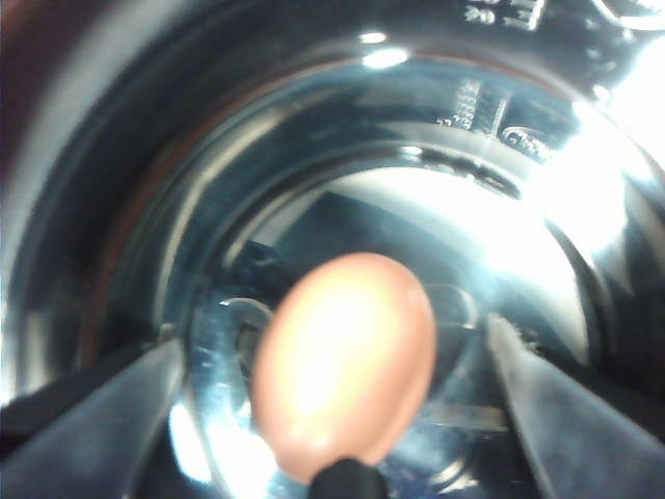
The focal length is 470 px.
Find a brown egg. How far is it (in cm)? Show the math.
Location: (345, 363)
Endpoints: (290, 474), (395, 262)
Apparent size = √((395 − 290)² + (474 − 262)²) = 237 px
Physical size ≈ 5.2 cm
Distance from the camera = focal length × physical size / apparent size = 470 × 5.2 / 237 = 10.3 cm
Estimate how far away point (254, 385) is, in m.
0.105
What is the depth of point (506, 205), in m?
0.143
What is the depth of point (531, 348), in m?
0.101
